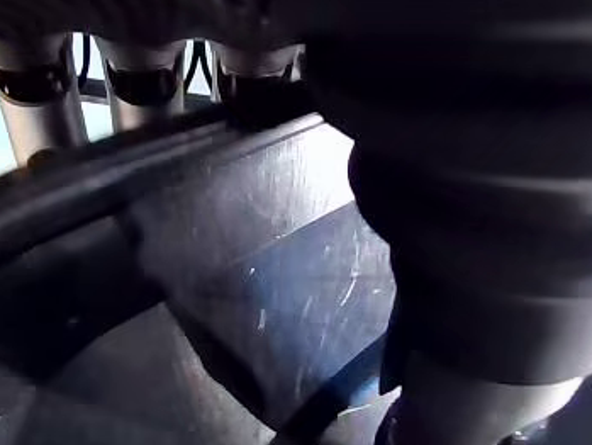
Question: Determine whether the point at [536, 354] is positioned at a distance of less than 3 cm from the camera. True or false?
Answer: false

Question: I'd like the distance from the camera to the point at [545, 349]. Measure in cm.
Answer: 7.0 cm

Question: Give me the direct distance from the point at [545, 349] to the point at [458, 369]. Measure in cm.
Answer: 1.3 cm

Question: What's the depth to the point at [428, 355]? Measure in cm.
Answer: 7.9 cm

Question: Can you tell if the point at [216, 21] is more than 12 cm away from the camera? True or false?
Answer: false

Question: How far into the scene is the point at [440, 377], counting from the camera? Measure in cm.
Answer: 8.0 cm

